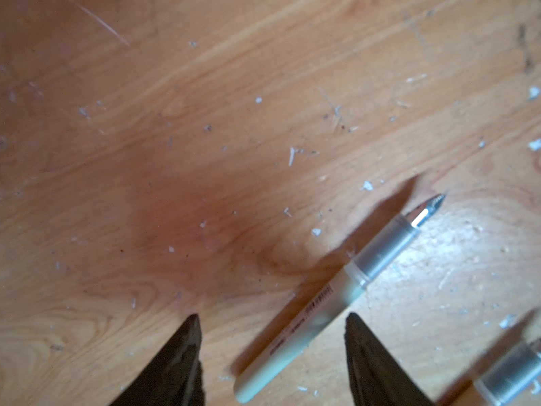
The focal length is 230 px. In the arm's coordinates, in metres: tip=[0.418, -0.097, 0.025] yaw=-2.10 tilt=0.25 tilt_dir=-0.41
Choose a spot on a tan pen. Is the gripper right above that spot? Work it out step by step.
Tan pen: at (519, 367)
Going straight down, the gripper lands at: (270, 305)
Offset right in the picture: about 0.113 m
Offset up in the picture: about -0.024 m
Picture right, in the arm's axes = (cos(yaw), sin(yaw)) = (cos(-2.10), sin(-2.10)) = (-0.505, -0.863)
Picture up, in the arm's axes = (-sin(yaw), cos(yaw)) = (0.863, -0.505)
Move = offset right * picture right + offset up * picture up = 0.113 * (-0.505, -0.863) + (-0.024) * (0.863, -0.505) = (-0.078, -0.085) m
Target = tip + move = (0.418, -0.097) + (-0.078, -0.085) = (0.340, -0.182) m
Distance to move = sqrt((-0.078)^2 + (-0.085)^2) = 0.115 m
Lined up (within 0.02 m)? 0.115 >= 0.02, so no
